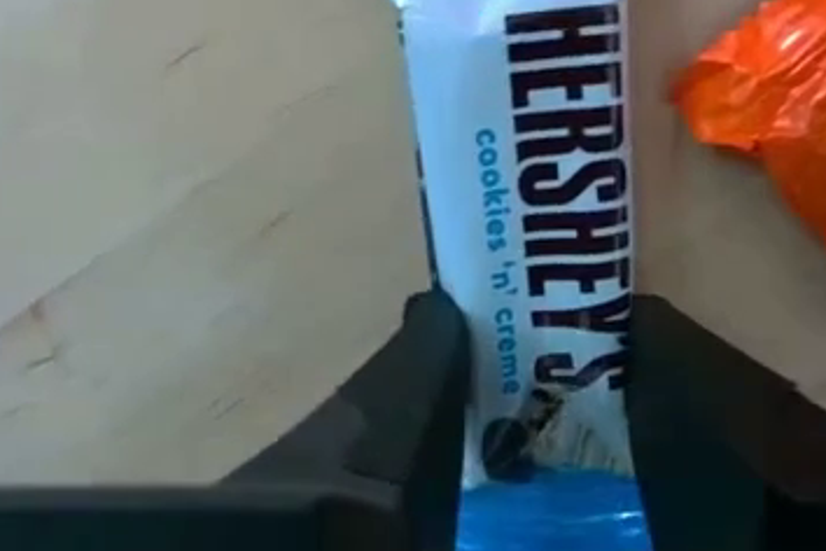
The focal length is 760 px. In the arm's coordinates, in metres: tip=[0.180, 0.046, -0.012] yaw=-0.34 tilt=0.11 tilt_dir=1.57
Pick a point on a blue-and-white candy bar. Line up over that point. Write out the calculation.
Blue-and-white candy bar: pixel (523, 166)
Spot straight below the gripper: (540, 327)
Error right in the image ~ -0.003 m
Error up in the image ~ 0.027 m
Image right, in the arm's axes = (cos(yaw), sin(yaw)) = (cos(-0.34), sin(-0.34)) = (0.943, -0.333)
Image up, in the arm's axes = (-sin(yaw), cos(yaw)) = (0.333, 0.943)
Move = error right * image right + error up * image up = -0.003 * (0.943, -0.333) + 0.027 * (0.333, 0.943) = (0.006, 0.026) m
Goal = tip + move = (0.180, 0.046) + (0.006, 0.026) = (0.186, 0.072) m
Length of the move = sqrt(0.006**2 + 0.026**2) = 0.027 m
Lined up before the move (within 0.02 m)? 0.027 >= 0.02, so no
